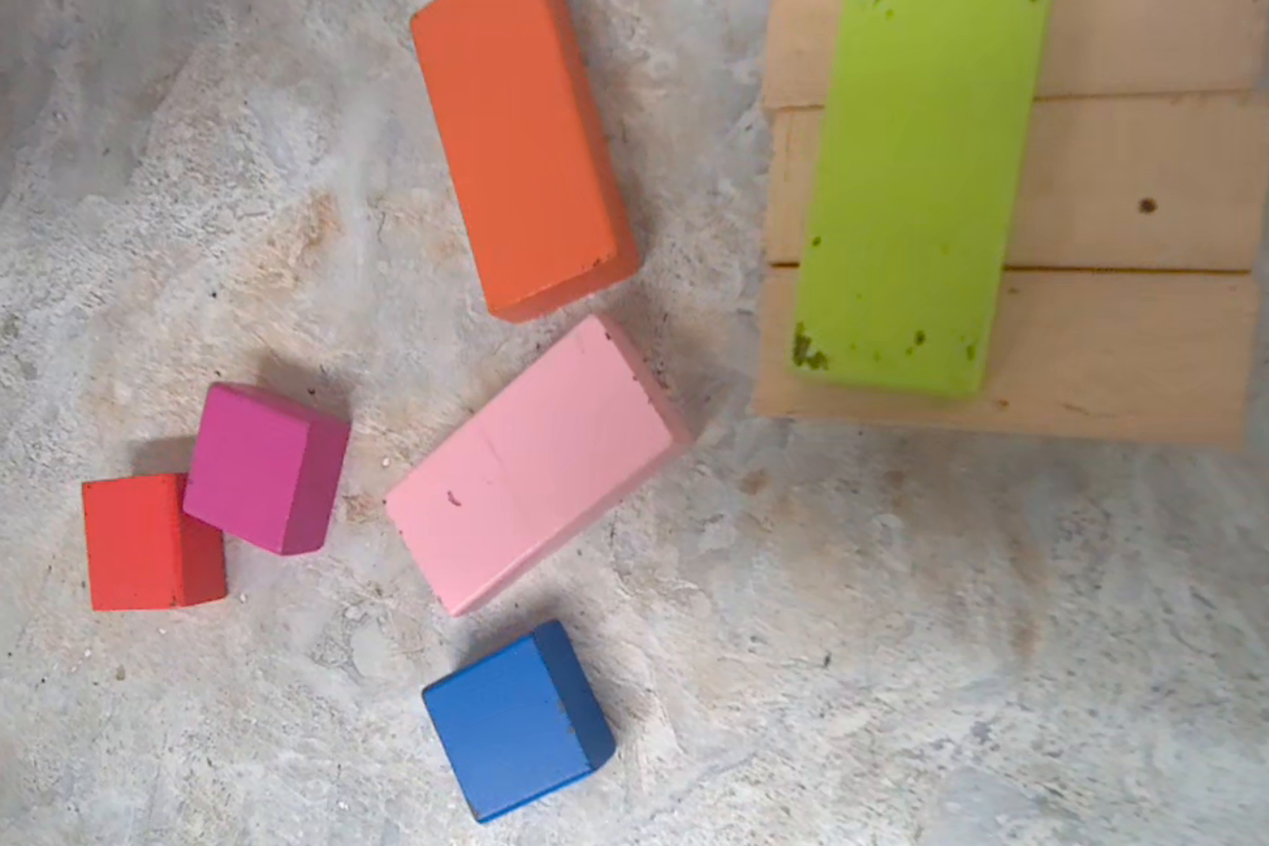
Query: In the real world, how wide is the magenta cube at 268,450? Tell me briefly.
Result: Measured across, the magenta cube at 268,450 comes to 34 mm.
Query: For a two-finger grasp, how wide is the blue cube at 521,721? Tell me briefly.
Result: In reality, the blue cube at 521,721 is 33 mm wide.
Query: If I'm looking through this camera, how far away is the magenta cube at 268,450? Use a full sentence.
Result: Relative to the camera, the magenta cube at 268,450 sits at a depth of 195 mm.
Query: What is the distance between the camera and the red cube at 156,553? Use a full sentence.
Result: Judging by eye, the red cube at 156,553 is 208 mm from the camera.
